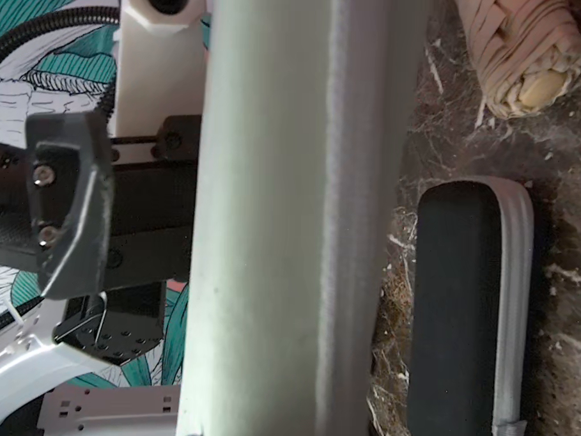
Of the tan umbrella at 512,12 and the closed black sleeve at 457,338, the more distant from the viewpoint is the closed black sleeve.
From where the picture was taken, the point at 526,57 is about 22.5 cm away.
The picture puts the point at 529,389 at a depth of 27.4 cm.
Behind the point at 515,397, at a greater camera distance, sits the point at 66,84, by 38.1 cm.
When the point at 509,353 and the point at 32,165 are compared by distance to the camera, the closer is the point at 32,165.
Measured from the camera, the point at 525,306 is 24.8 cm away.
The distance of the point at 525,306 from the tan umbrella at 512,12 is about 14.9 cm.
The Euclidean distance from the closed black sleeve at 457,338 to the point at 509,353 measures 2.8 cm.
